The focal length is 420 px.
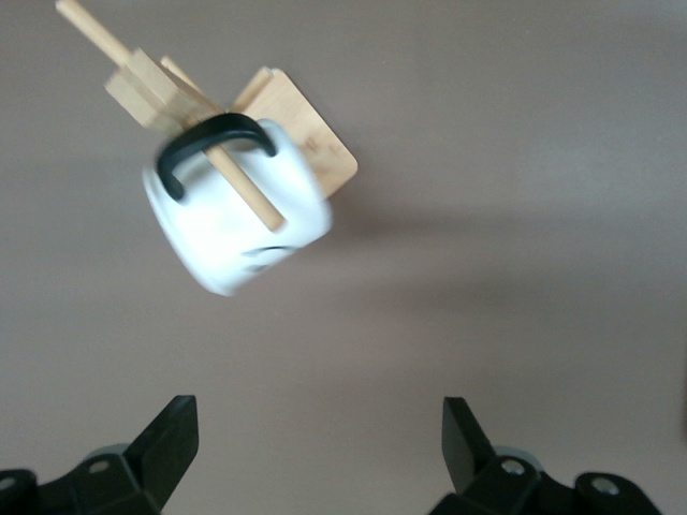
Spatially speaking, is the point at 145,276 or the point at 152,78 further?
the point at 145,276

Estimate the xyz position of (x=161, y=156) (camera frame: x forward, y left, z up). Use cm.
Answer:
(22.9, 10.3, 5.9)

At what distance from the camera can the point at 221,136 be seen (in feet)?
0.700

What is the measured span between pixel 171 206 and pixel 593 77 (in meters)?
0.525

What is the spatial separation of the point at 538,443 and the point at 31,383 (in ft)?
2.325

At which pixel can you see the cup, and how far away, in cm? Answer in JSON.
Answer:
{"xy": [237, 220], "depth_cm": 24.6}

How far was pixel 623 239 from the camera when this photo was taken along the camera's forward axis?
0.539 meters

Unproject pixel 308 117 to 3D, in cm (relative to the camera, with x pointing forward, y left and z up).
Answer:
(50.9, 4.7, 17.7)

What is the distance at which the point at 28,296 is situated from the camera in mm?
553

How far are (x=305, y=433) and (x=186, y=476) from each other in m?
0.183

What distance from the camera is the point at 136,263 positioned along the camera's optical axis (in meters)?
0.547

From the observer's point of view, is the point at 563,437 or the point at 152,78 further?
the point at 563,437

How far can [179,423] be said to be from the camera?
0.135 metres

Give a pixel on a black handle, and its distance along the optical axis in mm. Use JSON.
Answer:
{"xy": [206, 143], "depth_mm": 213}

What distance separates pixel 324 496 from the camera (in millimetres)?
591

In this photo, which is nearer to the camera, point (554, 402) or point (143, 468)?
point (143, 468)

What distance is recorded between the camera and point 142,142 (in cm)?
52.5

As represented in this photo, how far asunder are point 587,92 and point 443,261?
0.274 m

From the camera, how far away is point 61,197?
1.757 feet
